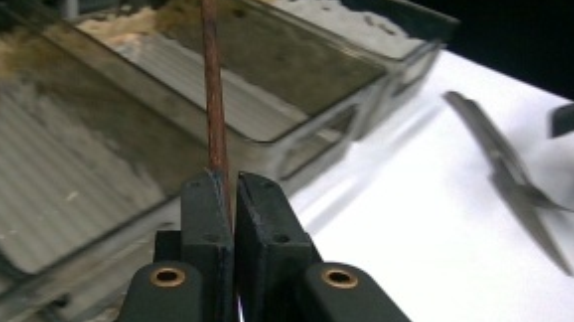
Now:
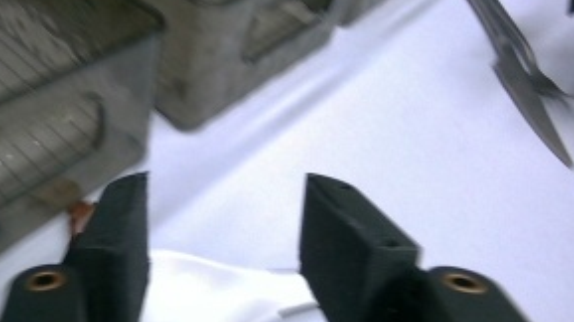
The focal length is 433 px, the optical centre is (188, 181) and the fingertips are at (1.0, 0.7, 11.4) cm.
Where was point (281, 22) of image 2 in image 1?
[310, 144]
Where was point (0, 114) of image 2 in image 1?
[96, 251]
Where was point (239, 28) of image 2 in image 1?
[279, 158]
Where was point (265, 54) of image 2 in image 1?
[296, 173]
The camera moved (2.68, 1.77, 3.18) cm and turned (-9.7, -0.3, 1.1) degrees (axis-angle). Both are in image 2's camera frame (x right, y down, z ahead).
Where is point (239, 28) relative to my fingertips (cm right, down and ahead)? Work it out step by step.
Same point in image 1: (279, 158)
Lens distortion: small
Corrected for the turn = (279, 158) rotated by (9.7, 0.3, -1.1) degrees = (282, 81)
Parallax in y = 81 - 28 = 53 px
Pixels from centre = 81 - 181 = -100 px
Depth = (focal length * move down - pixels from centre * move ahead) / parallax = (433 * 1.77 - (-100) * 3.18) / 53 = (766.41 - (-318)) / 53 = 1084.41 / 53 = 20.5 cm
Right of the camera = (x - centre x) * depth / focal length = (239 - 188) * 20.5 / 433 = 2.4 cm
Down from the camera = (y - centre y) * depth / focal length = (28 - 181) * 20.5 / 433 = -7.2 cm
From the fingertips = (right, down, depth) - fingertips = (2.4, -7.2, 20.5) - (1.0, 0.7, 11.4) = (1.4, -7.9, 9.1) cm
Between the fingers? no
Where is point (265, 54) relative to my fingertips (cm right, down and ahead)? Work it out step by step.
Same point in image 1: (296, 173)
Lens distortion: small
Corrected for the turn = (296, 173) rotated by (9.7, 0.3, -1.1) degrees = (300, 97)
Parallax in y = 97 - 54 = 43 px
Pixels from centre = 97 - 181 = -84 px
Depth = (focal length * move down - pixels from centre * move ahead) / parallax = (433 * 1.77 - (-84) * 3.18) / 43 = (766.41 - (-267.12)) / 43 = 1033.53 / 43 = 24.0 cm
Right of the camera = (x - centre x) * depth / focal length = (265 - 188) * 24.0 / 433 = 4.3 cm
Down from the camera = (y - centre y) * depth / focal length = (54 - 181) * 24.0 / 433 = -7.0 cm
From the fingertips = (right, down, depth) - fingertips = (4.3, -7.0, 24.0) - (1.0, 0.7, 11.4) = (3.3, -7.7, 12.6) cm
Between the fingers? no
